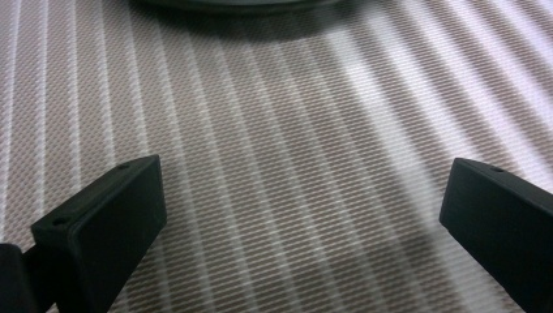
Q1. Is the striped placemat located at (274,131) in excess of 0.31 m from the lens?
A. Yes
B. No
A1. B. No

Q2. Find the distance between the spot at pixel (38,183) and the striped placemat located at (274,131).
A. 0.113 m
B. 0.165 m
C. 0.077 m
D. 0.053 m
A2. A. 0.113 m

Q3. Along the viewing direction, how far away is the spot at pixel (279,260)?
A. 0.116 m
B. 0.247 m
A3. A. 0.116 m

